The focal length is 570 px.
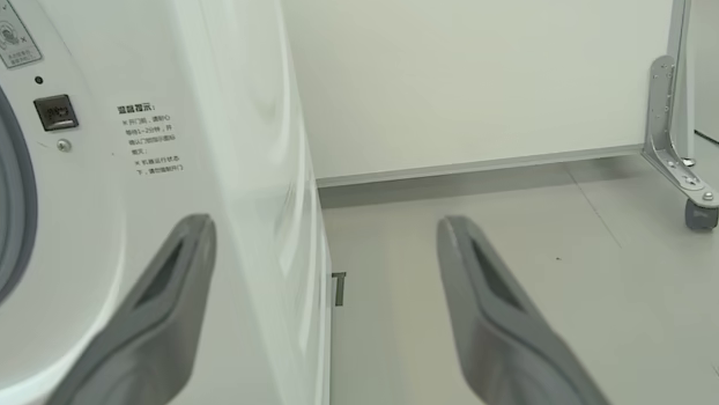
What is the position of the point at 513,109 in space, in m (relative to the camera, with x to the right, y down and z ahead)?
(0.249, -0.152, 0.942)

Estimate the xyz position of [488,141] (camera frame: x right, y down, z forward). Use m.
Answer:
(0.216, -0.103, 0.975)

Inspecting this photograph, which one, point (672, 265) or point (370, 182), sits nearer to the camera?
point (672, 265)

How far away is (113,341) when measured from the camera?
0.073m

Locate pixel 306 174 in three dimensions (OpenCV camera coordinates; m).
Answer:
(-0.065, -0.035, 0.696)

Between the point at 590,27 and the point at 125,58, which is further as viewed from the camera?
the point at 590,27

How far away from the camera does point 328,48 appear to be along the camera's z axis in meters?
0.874

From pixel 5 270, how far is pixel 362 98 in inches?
25.54

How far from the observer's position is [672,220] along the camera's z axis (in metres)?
0.910

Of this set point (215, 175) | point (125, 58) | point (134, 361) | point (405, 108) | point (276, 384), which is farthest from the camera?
point (405, 108)

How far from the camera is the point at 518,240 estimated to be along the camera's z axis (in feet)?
2.994

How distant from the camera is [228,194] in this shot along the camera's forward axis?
334 millimetres

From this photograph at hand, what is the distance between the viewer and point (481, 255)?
94mm

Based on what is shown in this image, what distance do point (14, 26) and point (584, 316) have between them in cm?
71.4

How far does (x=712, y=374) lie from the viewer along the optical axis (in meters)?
0.662

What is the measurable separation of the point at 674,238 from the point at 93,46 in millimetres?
852

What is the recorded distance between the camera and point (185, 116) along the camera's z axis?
300 mm

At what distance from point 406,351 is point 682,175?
522mm

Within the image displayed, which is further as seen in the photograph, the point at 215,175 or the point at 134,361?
the point at 215,175

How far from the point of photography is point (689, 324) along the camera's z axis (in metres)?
0.729

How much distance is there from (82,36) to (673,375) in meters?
0.687

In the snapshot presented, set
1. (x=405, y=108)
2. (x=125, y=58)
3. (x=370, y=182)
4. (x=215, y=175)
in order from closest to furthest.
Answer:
(x=125, y=58) → (x=215, y=175) → (x=405, y=108) → (x=370, y=182)

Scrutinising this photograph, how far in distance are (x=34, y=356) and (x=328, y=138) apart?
0.629 m
